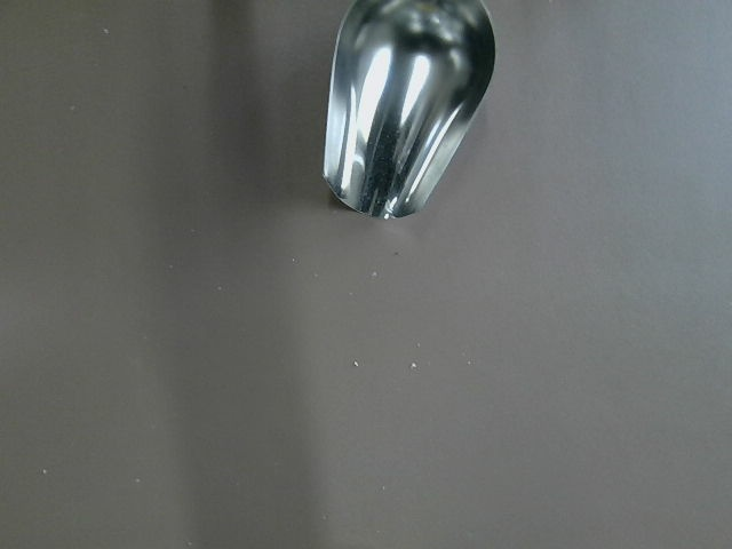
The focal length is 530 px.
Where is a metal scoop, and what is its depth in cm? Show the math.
Location: (413, 63)
Edge pixels: (329, 99), (474, 113)
Span in pixels = sqrt((474 - 329)^2 + (113 - 99)^2) = 146 px
Physical span ≈ 9.1 cm
Distance from the camera = focal length * physical span / span in pixels = 530 * 9.1 / 146 = 33.0 cm
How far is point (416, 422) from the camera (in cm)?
36.5
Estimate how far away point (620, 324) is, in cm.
36.1
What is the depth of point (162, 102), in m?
0.359
